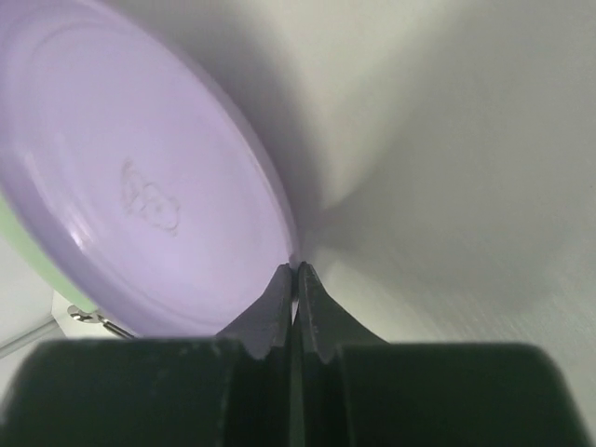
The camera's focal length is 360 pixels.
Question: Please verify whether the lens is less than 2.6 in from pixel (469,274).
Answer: no

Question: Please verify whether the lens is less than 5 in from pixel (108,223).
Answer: no

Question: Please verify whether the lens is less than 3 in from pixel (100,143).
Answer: no

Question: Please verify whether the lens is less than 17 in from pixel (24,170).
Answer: yes

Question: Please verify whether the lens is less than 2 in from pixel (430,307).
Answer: no

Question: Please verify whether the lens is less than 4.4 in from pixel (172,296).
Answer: no

